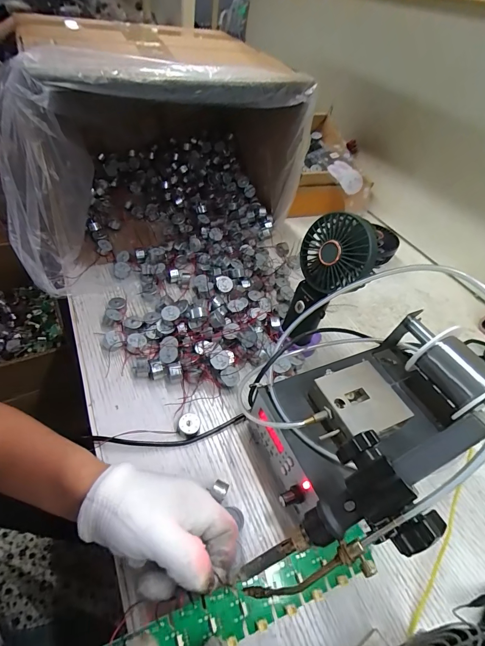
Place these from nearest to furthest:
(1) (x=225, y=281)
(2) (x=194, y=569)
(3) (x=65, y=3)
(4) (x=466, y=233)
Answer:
(2) (x=194, y=569)
(1) (x=225, y=281)
(4) (x=466, y=233)
(3) (x=65, y=3)

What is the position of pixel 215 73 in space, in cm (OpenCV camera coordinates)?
(-3.2, -28.5, 37.0)

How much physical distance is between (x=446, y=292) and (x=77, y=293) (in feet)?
1.936

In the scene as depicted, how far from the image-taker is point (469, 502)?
0.354 metres

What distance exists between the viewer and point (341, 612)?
278 mm

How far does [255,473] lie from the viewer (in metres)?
0.341

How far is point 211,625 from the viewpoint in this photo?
0.719 ft

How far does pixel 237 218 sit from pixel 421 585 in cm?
53.7

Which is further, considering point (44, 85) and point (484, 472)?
point (484, 472)

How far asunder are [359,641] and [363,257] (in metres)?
0.322

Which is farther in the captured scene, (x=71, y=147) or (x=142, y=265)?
(x=142, y=265)

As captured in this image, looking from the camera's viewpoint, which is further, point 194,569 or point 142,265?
point 142,265

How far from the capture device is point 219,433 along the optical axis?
362 mm

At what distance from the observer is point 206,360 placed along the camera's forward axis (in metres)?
0.389

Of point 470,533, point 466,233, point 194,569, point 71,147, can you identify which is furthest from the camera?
point 466,233

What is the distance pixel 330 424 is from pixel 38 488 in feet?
0.836

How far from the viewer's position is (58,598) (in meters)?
0.415

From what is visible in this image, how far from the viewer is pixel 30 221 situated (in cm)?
39.5

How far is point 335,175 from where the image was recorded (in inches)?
24.51

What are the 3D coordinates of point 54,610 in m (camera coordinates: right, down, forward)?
(-0.236, 0.357, 0.411)

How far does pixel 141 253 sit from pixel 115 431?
10.80 inches

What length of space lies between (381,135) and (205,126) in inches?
14.51

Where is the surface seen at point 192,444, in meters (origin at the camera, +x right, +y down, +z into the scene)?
(-0.054, 0.127, 0.349)
